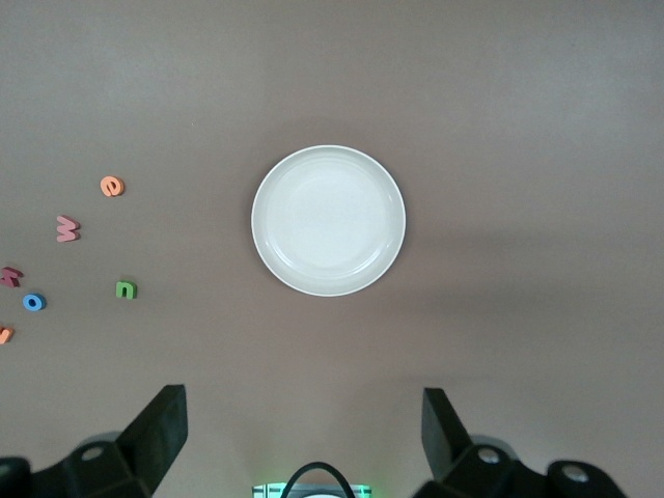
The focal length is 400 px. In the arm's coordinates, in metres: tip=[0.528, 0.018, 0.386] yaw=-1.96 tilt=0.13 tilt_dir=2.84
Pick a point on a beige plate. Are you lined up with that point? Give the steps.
Beige plate: at (329, 220)
Where the gripper would land: (319, 225)
Error right in the image ≈ 0.013 m
Error up in the image ≈ 0.007 m
Image right, in the arm's axes = (cos(yaw), sin(yaw)) = (cos(-1.96), sin(-1.96)) = (-0.379, -0.925)
Image up, in the arm's axes = (-sin(yaw), cos(yaw)) = (0.925, -0.379)
Move = error right × image right + error up × image up = 0.013 × (-0.379, -0.925) + 0.007 × (0.925, -0.379) = (0.002, -0.015) m
Goal = tip + move = (0.528, 0.018) + (0.002, -0.015) = (0.530, 0.003) m
Distance to move = √(0.002² + (-0.015)²) = 0.015 m
Lined up (within 0.02 m)? 0.015 < 0.02, so yes
